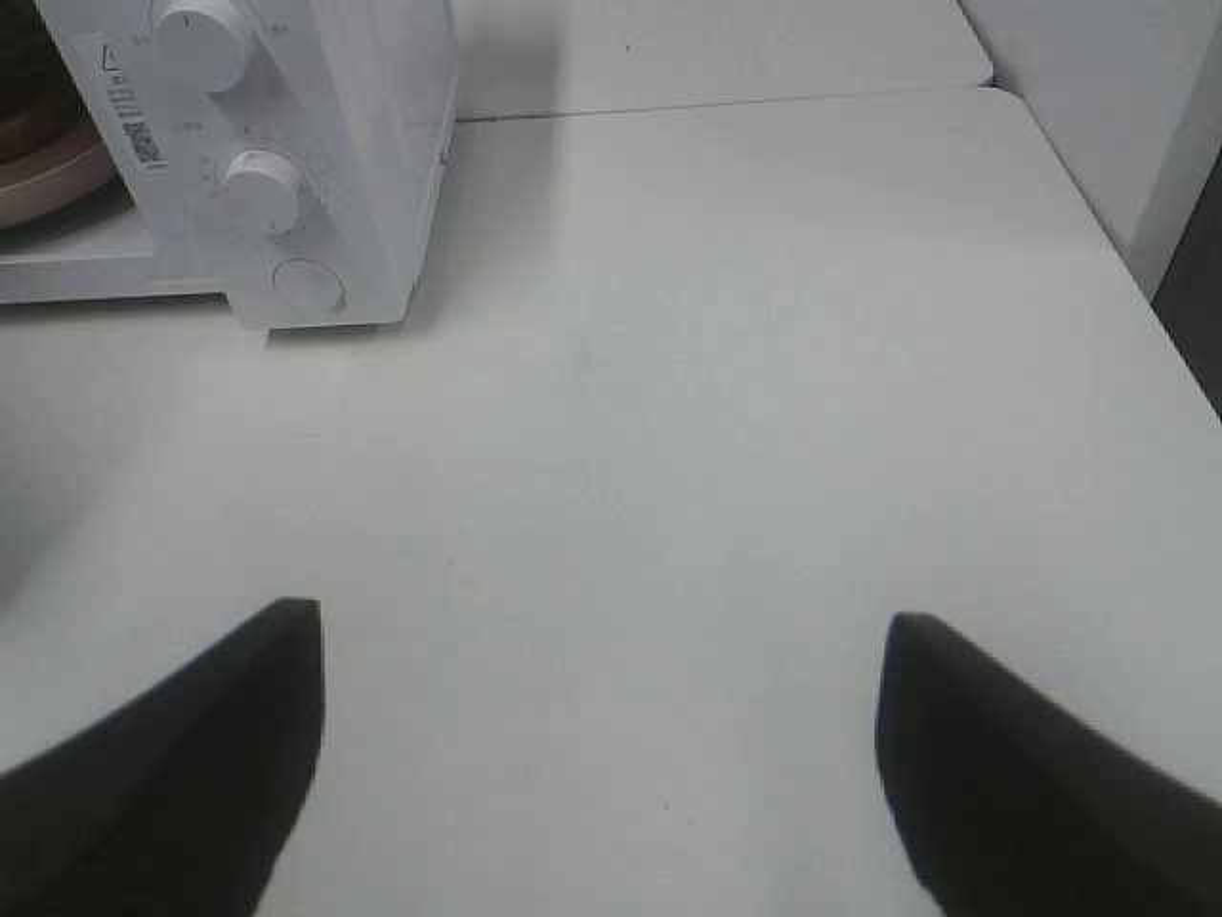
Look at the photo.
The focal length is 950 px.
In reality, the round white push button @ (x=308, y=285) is 3.6 centimeters wide.
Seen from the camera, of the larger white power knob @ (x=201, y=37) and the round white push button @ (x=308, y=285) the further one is the round white push button.
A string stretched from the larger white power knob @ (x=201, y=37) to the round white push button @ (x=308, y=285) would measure 14.1 centimeters.
